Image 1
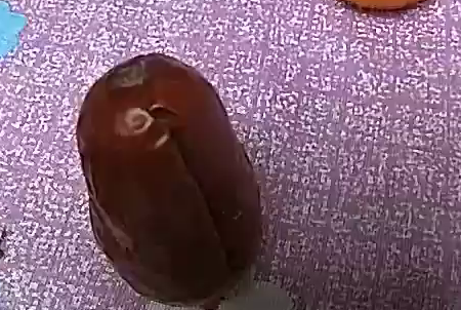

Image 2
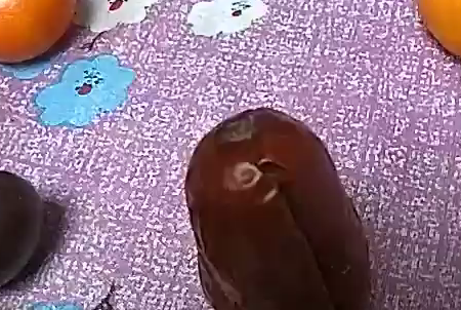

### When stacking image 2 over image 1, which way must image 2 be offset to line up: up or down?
up

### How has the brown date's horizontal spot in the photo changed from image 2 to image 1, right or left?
left

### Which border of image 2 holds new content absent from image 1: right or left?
left

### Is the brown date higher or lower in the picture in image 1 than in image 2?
higher

